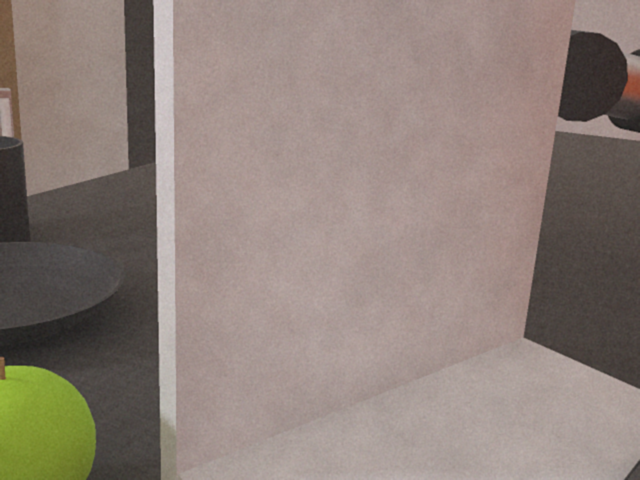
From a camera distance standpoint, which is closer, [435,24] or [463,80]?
[435,24]

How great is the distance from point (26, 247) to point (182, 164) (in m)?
0.364

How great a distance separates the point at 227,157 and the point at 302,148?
43mm

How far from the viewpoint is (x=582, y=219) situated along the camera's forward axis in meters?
0.919

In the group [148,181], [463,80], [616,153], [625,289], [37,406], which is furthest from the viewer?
[616,153]

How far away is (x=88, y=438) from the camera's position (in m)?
0.339

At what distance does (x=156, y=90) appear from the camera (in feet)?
1.030

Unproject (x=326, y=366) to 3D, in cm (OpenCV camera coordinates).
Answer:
(0.4, 7.1, 40.9)

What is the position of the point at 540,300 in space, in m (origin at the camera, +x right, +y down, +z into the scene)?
(0.197, 0.054, 0.651)

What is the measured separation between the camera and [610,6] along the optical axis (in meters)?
2.971

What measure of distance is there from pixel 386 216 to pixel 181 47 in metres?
0.157

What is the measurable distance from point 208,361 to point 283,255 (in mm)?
64

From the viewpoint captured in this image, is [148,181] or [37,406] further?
[148,181]

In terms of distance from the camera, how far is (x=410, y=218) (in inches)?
16.51

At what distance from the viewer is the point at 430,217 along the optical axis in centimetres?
43.0

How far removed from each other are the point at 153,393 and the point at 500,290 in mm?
241

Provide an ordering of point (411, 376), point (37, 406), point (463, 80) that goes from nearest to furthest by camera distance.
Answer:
point (37, 406)
point (463, 80)
point (411, 376)

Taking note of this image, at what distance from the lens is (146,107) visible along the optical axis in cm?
298.8

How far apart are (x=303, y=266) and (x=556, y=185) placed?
0.811 meters

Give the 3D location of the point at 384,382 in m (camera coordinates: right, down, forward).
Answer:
(0.039, 0.087, 0.446)

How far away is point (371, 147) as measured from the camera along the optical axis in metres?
0.384

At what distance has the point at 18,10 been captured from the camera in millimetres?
3883
